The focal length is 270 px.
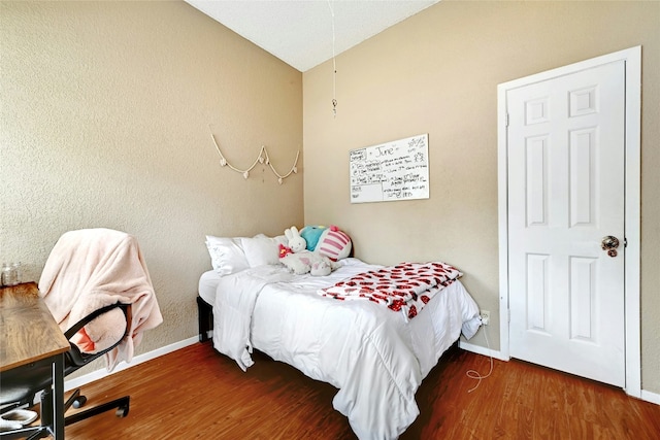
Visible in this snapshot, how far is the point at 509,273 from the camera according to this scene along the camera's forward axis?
202cm

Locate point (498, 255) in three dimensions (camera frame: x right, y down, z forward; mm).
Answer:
(1274, 265, 2049)

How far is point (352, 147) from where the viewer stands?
9.50ft

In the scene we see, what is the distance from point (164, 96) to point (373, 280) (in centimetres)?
219

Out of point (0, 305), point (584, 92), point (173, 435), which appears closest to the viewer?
point (0, 305)

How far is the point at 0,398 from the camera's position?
1.03 metres

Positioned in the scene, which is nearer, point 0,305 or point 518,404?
point 0,305

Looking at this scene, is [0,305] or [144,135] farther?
[144,135]

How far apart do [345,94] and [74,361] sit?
9.67 feet

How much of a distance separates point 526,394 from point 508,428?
14.9 inches

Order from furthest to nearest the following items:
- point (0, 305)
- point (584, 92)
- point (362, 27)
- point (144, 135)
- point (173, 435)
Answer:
point (362, 27) > point (144, 135) > point (584, 92) > point (173, 435) > point (0, 305)

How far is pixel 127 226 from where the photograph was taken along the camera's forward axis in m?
1.99

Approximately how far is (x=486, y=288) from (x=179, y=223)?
2532 millimetres

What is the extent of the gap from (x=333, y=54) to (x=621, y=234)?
2900 mm

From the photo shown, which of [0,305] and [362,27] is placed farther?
[362,27]

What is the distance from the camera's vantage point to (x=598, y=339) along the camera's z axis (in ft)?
5.62

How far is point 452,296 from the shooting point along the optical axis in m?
1.97

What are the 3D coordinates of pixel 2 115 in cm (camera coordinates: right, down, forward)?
(-185, -59, 153)

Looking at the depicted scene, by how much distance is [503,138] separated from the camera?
2000 millimetres

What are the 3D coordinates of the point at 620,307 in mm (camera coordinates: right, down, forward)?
(1760, 531, 1644)

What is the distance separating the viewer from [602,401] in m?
1.57

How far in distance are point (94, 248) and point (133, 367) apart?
112 cm

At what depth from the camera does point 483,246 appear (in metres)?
2.11
